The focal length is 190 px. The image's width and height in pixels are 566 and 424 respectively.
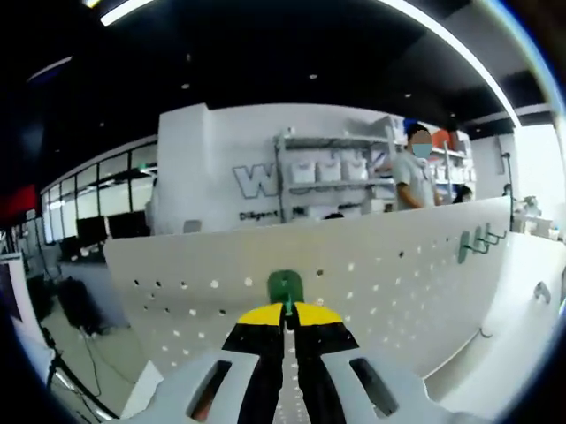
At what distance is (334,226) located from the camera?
13.2 cm

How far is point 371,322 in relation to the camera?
14.6cm

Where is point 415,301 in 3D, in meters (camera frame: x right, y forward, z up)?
(0.140, 0.152, -0.093)

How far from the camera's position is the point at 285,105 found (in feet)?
8.072

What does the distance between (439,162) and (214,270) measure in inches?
155.77

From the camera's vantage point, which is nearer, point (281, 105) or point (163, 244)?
point (163, 244)

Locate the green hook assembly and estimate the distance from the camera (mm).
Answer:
[285,286], 124 mm

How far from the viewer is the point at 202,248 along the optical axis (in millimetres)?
122

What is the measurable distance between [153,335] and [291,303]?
14.7 cm

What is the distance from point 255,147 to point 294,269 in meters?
2.590

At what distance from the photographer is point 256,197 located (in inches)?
100.74

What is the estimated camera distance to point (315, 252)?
13.1cm

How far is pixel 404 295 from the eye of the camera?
148 mm

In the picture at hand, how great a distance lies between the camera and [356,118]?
2.616 metres

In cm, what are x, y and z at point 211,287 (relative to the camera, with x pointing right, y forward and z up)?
(-5.5, 12.5, -5.3)

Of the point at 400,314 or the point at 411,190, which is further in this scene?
the point at 411,190

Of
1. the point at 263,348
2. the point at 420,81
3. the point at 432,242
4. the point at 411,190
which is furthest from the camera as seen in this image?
the point at 420,81

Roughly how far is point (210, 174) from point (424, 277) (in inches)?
100.68
